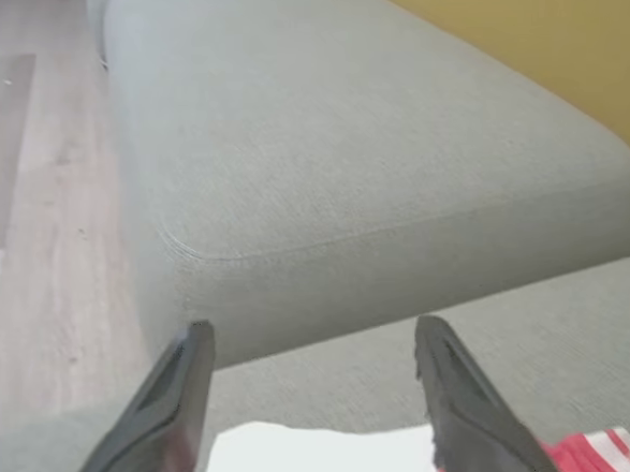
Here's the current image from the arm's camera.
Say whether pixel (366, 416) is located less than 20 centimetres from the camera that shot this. nope
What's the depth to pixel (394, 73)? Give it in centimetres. 70.1
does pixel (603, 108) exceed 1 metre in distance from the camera nope
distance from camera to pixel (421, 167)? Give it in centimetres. 53.5
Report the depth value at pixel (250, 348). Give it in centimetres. 46.8
